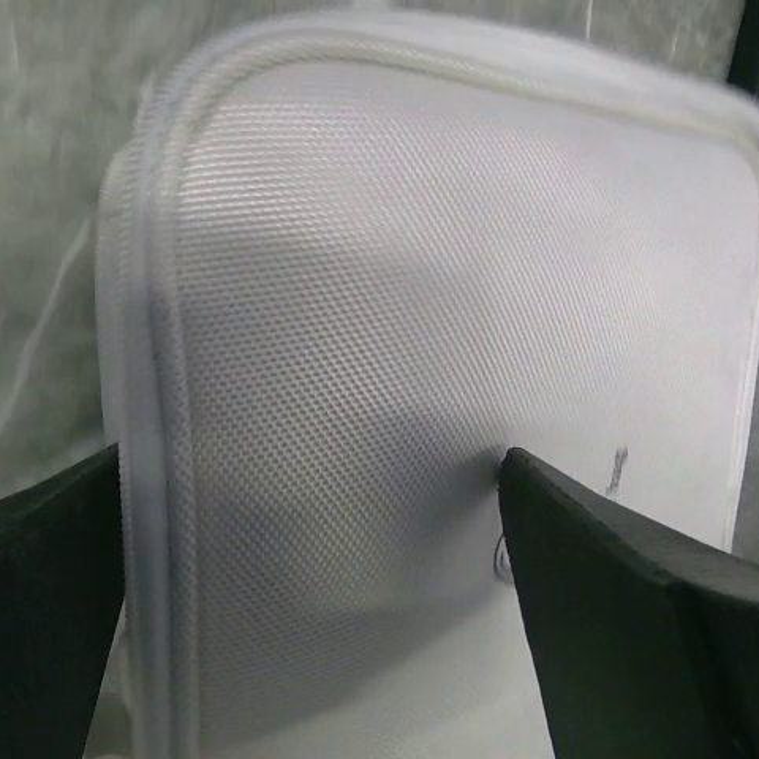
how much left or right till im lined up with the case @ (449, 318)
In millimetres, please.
28mm right
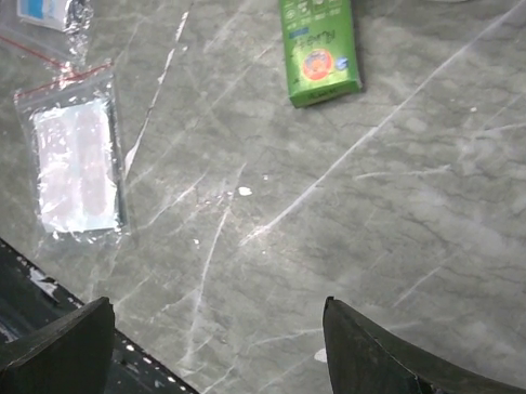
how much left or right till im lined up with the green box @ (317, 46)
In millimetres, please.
46mm right
